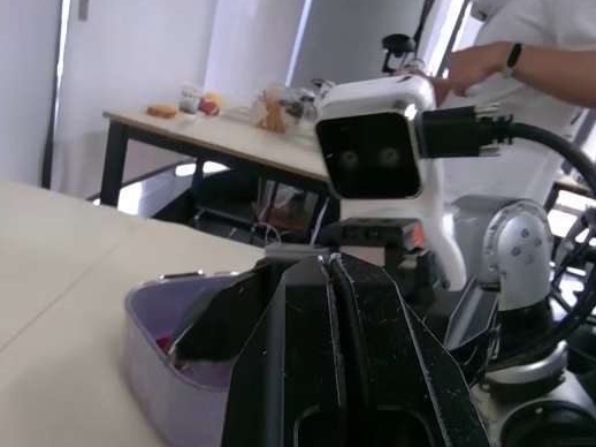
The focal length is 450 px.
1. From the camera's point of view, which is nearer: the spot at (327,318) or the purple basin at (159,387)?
The spot at (327,318).
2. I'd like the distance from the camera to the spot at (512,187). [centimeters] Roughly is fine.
Around 92 cm.
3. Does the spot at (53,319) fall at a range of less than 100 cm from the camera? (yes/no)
Yes.
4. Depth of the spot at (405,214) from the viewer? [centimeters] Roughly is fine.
Around 19 cm.
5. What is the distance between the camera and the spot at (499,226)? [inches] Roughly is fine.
Around 10 in.
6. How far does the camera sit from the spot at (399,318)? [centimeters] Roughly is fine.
Around 7 cm.
